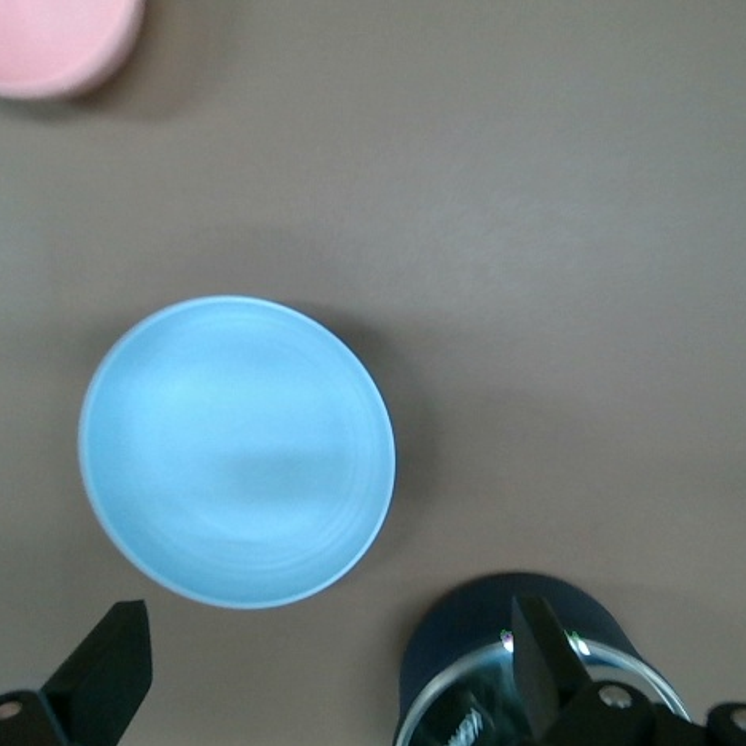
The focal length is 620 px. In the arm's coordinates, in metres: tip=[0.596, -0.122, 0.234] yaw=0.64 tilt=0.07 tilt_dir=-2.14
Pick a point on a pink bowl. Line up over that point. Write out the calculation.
Pink bowl: at (11, 48)
Spot straight below the gripper: (375, 430)
Offset right in the image: about -0.210 m
Offset up in the image: about 0.229 m
Image right, in the arm's axes = (cos(yaw), sin(yaw)) = (cos(0.64), sin(0.64)) = (0.802, 0.597)
Image up, in the arm's axes = (-sin(yaw), cos(yaw)) = (-0.597, 0.802)
Move = offset right * image right + offset up * image up = -0.210 * (0.802, 0.597) + 0.229 * (-0.597, 0.802) = (-0.305, 0.058) m
Target = tip + move = (0.596, -0.122) + (-0.305, 0.058) = (0.291, -0.064) m
Length of the move = sqrt((-0.305)^2 + 0.058^2) = 0.310 m
Lined up to begin with (within 0.02 m)? 0.310 >= 0.02, so no
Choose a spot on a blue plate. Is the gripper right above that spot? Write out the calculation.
Blue plate: at (238, 455)
Spot straight below the gripper: (375, 430)
Offset right in the image: about -0.090 m
Offset up in the image: about -0.019 m
Image right, in the arm's axes = (cos(yaw), sin(yaw)) = (cos(0.64), sin(0.64)) = (0.802, 0.597)
Image up, in the arm's axes = (-sin(yaw), cos(yaw)) = (-0.597, 0.802)
Move = offset right * image right + offset up * image up = -0.090 * (0.802, 0.597) + (-0.019) * (-0.597, 0.802) = (-0.061, -0.069) m
Target = tip + move = (0.596, -0.122) + (-0.061, -0.069) = (0.535, -0.191) m
Length of the move = sqrt((-0.061)^2 + (-0.069)^2) = 0.092 m
Lined up (within 0.02 m)? 0.092 >= 0.02, so no
